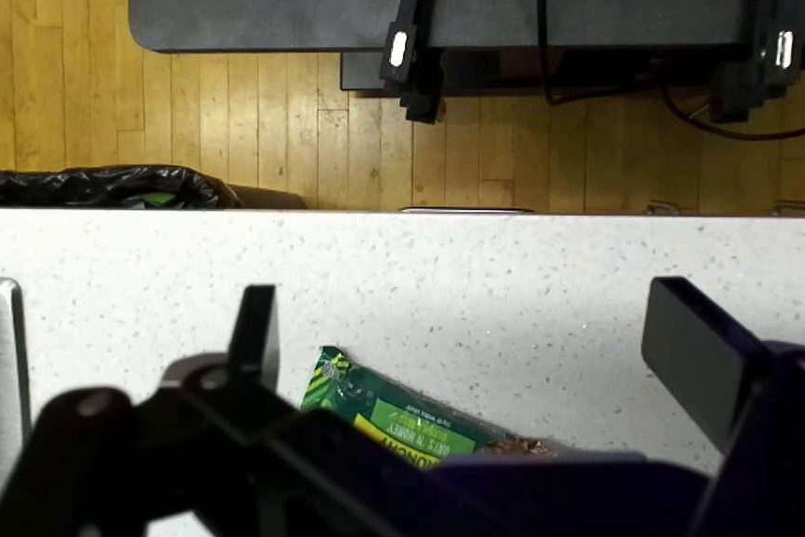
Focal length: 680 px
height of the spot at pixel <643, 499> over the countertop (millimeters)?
269
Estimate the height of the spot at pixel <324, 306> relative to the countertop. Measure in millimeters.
0
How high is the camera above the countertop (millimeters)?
358
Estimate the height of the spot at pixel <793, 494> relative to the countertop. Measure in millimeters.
274
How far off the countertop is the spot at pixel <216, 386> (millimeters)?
257
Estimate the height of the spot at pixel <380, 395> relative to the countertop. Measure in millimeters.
21
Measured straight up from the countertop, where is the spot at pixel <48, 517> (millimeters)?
289
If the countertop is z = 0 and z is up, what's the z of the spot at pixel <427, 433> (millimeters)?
25
